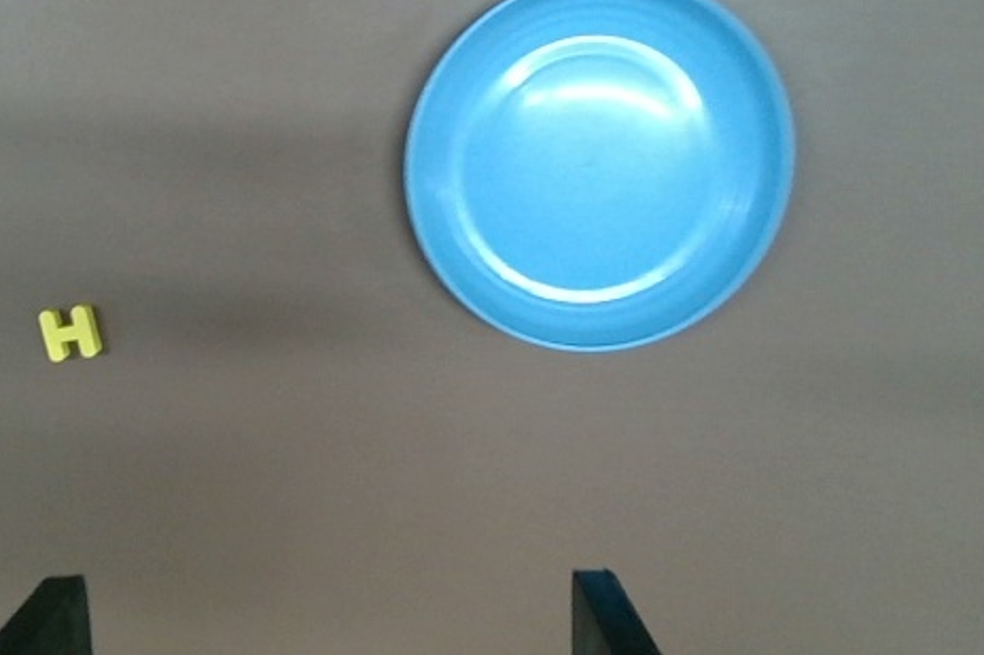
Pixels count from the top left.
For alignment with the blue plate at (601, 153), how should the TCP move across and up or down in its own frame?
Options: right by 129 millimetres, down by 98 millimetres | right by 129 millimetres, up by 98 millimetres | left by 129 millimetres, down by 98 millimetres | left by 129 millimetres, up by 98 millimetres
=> right by 129 millimetres, up by 98 millimetres
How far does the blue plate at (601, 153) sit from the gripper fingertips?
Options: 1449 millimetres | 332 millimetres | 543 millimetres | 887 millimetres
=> 332 millimetres
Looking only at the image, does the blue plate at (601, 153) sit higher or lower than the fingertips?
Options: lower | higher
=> higher
